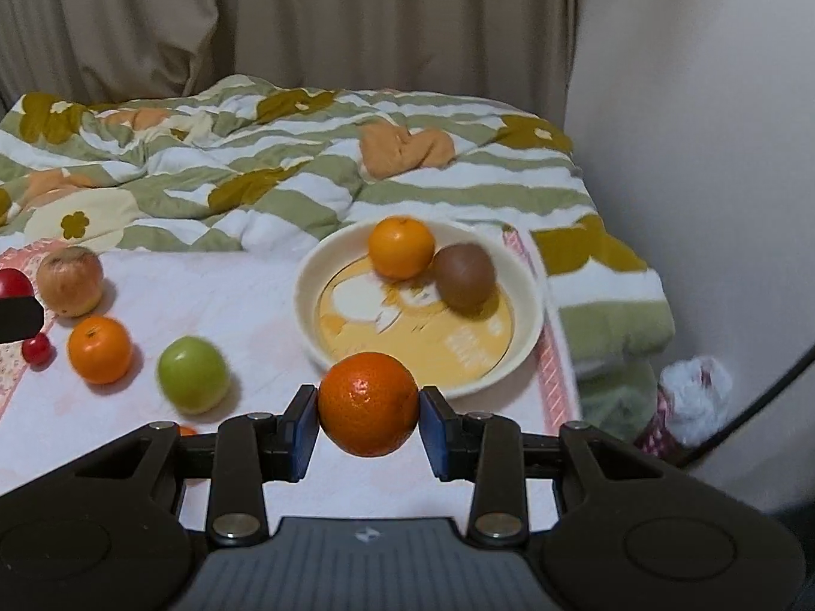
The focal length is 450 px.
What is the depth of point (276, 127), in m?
1.069
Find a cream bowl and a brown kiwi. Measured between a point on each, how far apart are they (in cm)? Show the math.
Cream bowl: at (531, 317), depth: about 33.2 cm
Brown kiwi: at (464, 275), depth: about 35.0 cm
Gap across the image: about 6.0 cm
Depth gap = 35.0 - 33.2 = 1.8 cm
Straight-line distance = sqrt(gap across the image^2 + depth gap^2) = sqrt(6.0^2 + 1.8^2) = 6.3 cm
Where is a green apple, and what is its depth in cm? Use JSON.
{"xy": [192, 375], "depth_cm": 28.0}
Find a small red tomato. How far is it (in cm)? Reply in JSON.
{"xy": [38, 351], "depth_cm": 32.0}
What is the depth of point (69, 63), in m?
1.178
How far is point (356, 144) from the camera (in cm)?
87.8
